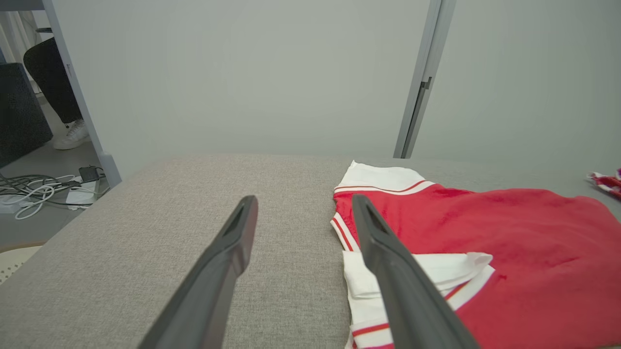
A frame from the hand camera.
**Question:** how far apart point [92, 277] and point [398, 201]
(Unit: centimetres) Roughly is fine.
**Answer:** About 35 cm.

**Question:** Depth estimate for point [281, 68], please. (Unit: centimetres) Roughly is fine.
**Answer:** About 62 cm.

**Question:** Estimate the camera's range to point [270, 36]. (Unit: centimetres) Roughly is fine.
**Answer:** About 58 cm.

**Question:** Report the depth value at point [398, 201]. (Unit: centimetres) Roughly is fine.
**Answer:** About 33 cm.

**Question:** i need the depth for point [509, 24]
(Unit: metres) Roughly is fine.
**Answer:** About 0.60 m.

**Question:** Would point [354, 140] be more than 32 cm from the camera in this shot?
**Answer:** Yes.

